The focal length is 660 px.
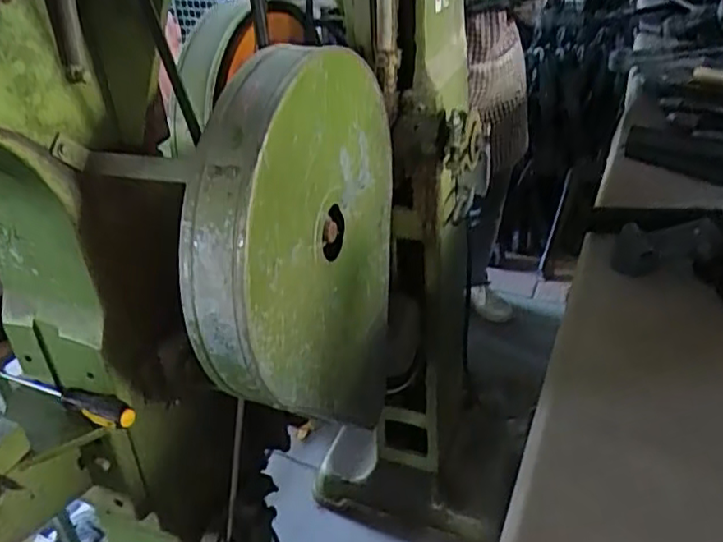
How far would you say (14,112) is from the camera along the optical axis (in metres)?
0.602

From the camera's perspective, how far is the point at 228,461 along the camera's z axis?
0.902 m

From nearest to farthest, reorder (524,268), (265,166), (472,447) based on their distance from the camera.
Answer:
(265,166) < (472,447) < (524,268)

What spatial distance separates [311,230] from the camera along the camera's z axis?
0.730m

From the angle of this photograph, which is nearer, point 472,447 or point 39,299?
point 39,299

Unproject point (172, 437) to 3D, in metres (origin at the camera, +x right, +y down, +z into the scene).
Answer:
(-0.258, 0.226, 0.883)

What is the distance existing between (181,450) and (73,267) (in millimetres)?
330

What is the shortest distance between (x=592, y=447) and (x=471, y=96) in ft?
3.840

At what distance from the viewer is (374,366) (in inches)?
40.82

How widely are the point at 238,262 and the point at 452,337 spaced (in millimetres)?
838

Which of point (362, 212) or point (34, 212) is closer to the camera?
point (34, 212)

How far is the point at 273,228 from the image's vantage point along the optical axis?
63.9 centimetres

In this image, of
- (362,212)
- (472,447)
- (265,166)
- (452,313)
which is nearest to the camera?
(265,166)

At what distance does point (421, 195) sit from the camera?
3.866 ft

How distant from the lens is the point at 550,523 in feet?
2.286

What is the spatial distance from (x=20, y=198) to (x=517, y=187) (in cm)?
192.8

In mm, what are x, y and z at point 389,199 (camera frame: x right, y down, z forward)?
(40, -105, 963)

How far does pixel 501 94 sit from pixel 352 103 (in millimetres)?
1196

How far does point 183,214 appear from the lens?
0.609 m

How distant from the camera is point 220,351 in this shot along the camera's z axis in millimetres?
659

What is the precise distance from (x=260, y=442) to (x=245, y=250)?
615mm

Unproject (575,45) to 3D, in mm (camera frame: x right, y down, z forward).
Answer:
(840, -887, 2619)
